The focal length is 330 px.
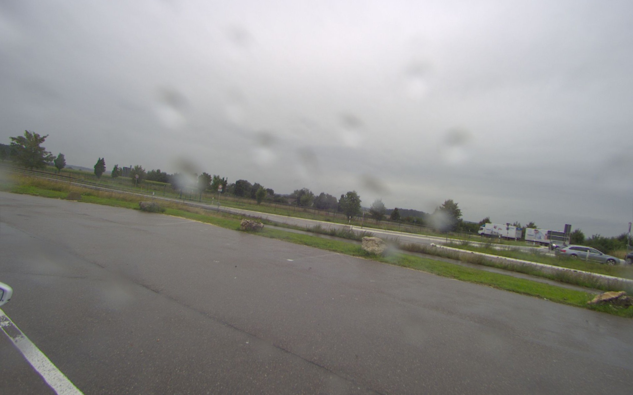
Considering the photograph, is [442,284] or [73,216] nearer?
[442,284]

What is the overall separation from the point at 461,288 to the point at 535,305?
1424 millimetres

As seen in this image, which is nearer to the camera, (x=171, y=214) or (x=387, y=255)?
(x=387, y=255)

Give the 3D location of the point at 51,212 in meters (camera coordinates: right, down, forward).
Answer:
(-9.84, 0.21, 12.02)

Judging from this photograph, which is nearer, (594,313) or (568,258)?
(594,313)

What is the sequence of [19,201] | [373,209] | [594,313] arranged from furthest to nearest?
1. [373,209]
2. [19,201]
3. [594,313]

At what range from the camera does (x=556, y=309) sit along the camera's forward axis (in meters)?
6.53

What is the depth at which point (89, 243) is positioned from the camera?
735 cm

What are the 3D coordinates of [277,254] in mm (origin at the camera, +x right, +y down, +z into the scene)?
(-1098, 1266, 8864)

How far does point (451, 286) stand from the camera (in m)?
7.58

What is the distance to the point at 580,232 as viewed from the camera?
7524cm

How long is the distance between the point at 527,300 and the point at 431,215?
203 ft

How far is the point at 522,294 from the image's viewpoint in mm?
7718

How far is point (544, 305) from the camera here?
6.78 meters

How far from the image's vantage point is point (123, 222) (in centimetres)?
1146

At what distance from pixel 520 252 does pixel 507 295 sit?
2561cm

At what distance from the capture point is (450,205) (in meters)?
51.8

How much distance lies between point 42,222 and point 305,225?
25.5m

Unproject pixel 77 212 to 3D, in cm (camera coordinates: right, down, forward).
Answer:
(-966, 22, 1307)

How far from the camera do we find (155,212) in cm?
1636

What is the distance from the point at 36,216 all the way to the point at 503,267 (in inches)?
899

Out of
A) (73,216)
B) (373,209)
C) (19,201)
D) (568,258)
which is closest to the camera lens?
(73,216)

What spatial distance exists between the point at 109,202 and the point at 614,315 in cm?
2120
